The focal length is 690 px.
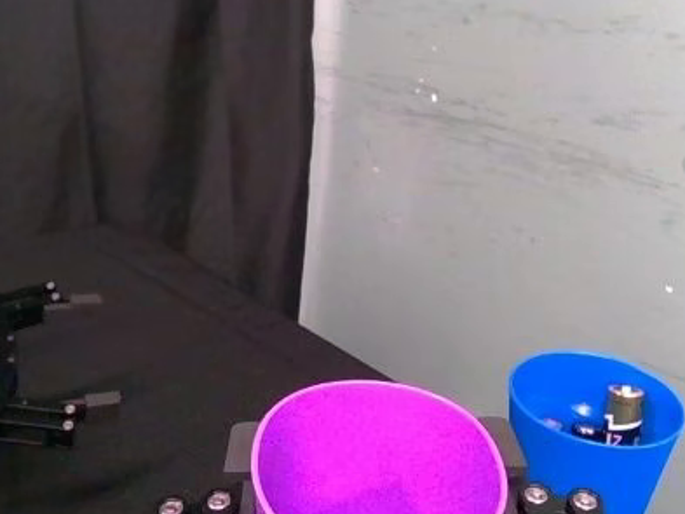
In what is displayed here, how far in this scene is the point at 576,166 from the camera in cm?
74.8

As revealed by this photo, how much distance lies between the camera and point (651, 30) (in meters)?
0.66

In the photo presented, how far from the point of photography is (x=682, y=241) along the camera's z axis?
689 mm

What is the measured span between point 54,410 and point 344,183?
0.69 meters

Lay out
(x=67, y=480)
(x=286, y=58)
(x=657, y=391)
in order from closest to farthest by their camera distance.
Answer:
(x=657, y=391) → (x=67, y=480) → (x=286, y=58)

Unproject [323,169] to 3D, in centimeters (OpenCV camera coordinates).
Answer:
(-2.9, -13.2, 103.0)

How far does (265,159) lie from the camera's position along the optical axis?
3.173ft

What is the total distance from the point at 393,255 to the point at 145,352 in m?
0.45

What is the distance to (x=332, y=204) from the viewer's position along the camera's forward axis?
1039 millimetres

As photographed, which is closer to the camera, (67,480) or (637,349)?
(67,480)

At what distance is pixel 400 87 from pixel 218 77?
0.794 ft

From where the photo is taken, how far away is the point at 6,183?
792 millimetres

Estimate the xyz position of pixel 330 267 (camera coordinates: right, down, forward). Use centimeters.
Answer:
(-2.0, 1.5, 107.7)

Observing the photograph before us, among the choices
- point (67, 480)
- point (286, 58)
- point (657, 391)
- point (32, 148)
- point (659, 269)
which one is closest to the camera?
point (657, 391)

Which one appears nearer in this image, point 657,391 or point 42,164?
point 657,391

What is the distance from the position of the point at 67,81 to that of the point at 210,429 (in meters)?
0.49

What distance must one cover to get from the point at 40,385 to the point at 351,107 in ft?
1.90

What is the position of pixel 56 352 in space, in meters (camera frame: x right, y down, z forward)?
(-0.251, 0.084, 0.597)

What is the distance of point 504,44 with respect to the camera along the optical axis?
0.77 m

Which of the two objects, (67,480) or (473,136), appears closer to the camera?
(67,480)

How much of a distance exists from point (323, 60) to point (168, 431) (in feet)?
2.04

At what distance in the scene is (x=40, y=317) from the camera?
0.42 m

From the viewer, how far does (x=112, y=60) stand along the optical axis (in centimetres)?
81.1
